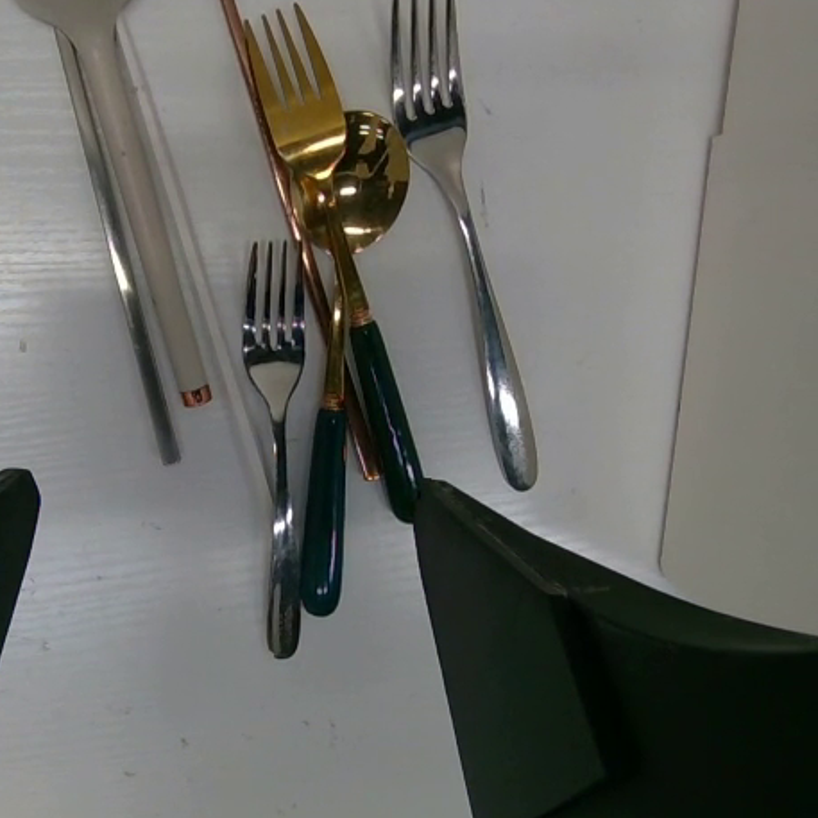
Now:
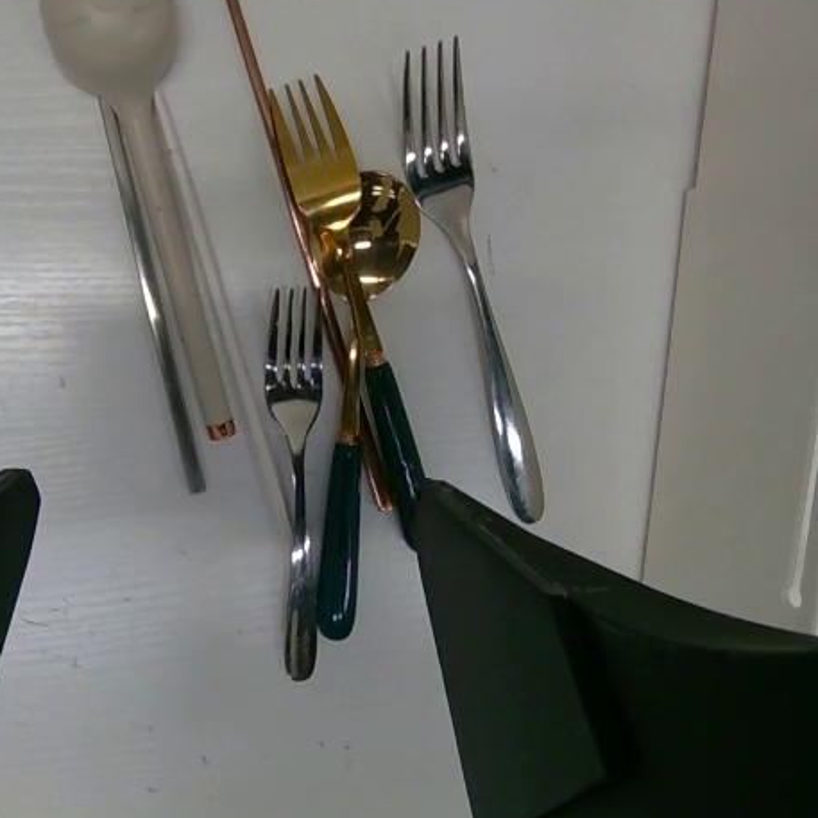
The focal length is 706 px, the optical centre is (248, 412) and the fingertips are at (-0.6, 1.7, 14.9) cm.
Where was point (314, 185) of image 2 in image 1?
[294, 128]
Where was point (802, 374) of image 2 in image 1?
out of view
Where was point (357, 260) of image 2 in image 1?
[341, 209]
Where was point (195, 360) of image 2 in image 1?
[167, 322]
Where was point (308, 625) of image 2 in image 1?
[291, 600]
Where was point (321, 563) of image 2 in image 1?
[304, 534]
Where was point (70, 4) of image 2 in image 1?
out of view
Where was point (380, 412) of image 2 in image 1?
[366, 375]
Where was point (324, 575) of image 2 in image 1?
[308, 547]
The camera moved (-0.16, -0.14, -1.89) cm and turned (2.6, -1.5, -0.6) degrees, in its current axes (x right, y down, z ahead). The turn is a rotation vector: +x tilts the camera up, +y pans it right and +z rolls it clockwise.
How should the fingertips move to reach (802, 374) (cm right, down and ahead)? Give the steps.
In image 1: out of view, so can't triangulate
Estimated depth ~ 22.5 cm
Right of the camera ~ 17.9 cm
Down from the camera ~ -1.2 cm
Offset = (right, down, depth) - fingertips = (17.9, -1.2, 22.5) - (-0.6, 1.7, 14.9) = (18.5, -2.9, 7.6) cm
Would the fingertips close on that exact spot? no
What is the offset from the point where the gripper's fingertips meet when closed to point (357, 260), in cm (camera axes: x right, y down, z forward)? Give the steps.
In image 1: (341, 209)
Lens distortion: small
With the camera's turn undone = (341, 209) rotated by (-2.6, 1.5, 0.6) degrees = (361, 244)
Parallax in y = 244 - 260 = -16 px
Pixels from centre = 244 - 412 = -168 px
Depth = (focal length * move down - pixels from centre * move ahead) / parallax = (706 * (-0.14) - (-168) * (-1.89)) / (-16) = (-98.84 - 317.52) / (-16) = -416.36 / (-16) = 26.0 cm
Right of the camera = (x - centre x) * depth / focal length = (357 - 248) * 26.0 / 706 = 4.0 cm
Down from the camera = (y - centre y) * depth / focal length = (260 - 412) * 26.0 / 706 = -5.6 cm
Offset = (right, down, depth) - fingertips = (4.0, -5.6, 26.0) - (-0.6, 1.7, 14.9) = (4.6, -7.3, 11.1) cm
Would the fingertips close on that exact spot? no
